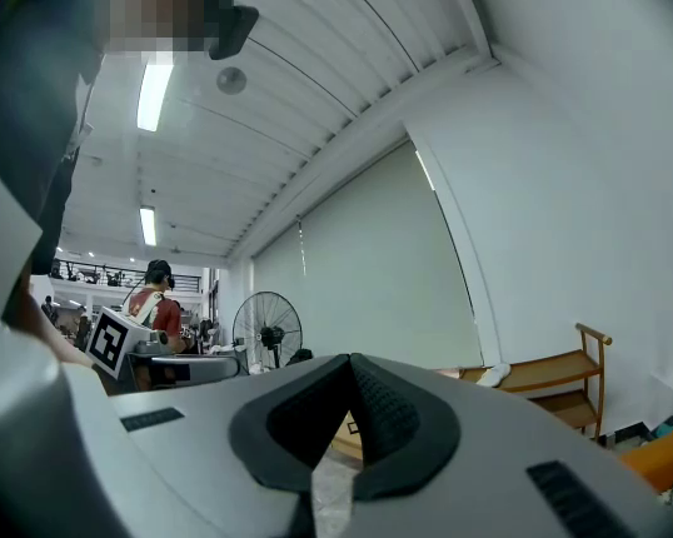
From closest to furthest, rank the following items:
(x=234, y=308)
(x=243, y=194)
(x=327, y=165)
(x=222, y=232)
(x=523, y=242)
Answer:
(x=523, y=242) < (x=327, y=165) < (x=243, y=194) < (x=222, y=232) < (x=234, y=308)

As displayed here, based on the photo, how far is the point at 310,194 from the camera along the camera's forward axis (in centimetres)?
228.9

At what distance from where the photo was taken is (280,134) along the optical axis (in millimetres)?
1712

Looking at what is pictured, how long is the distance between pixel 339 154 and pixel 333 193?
50.2 cm

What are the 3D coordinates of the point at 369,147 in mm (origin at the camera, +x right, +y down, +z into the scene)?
(316, -1231, 1683)

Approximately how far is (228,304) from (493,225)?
4973 mm

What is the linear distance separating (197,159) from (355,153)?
71.29 inches

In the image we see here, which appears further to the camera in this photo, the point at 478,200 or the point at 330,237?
the point at 330,237

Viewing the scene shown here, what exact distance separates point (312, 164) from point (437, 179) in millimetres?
1489

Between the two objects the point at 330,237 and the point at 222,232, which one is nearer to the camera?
the point at 330,237

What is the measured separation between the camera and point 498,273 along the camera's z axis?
81.5cm

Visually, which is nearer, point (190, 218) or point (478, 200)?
point (478, 200)

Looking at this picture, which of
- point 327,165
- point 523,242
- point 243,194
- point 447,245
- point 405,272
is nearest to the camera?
point 523,242

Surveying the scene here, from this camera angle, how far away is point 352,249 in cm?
187.3

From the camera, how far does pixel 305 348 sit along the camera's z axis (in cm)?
227.0

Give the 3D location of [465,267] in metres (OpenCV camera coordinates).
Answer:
(0.746, -0.009, 0.949)

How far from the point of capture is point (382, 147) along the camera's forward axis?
167.1 centimetres

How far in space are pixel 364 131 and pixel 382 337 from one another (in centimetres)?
187.7

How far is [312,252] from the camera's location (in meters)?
2.346

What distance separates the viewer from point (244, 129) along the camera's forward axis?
5.121ft

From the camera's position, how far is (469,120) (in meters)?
0.926

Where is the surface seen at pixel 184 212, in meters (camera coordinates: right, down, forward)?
(-2.405, -0.873, 2.512)

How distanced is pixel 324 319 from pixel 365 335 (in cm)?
57.7
